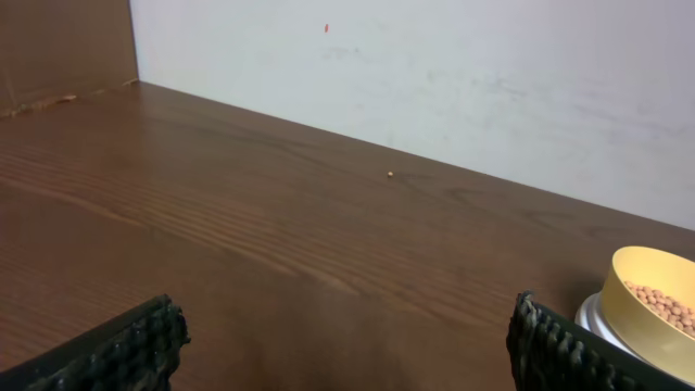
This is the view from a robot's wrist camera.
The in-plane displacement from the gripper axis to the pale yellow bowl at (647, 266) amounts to 26.5 cm to the right and 12.1 cm down.
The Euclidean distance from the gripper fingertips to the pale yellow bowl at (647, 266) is 34.4 cm.
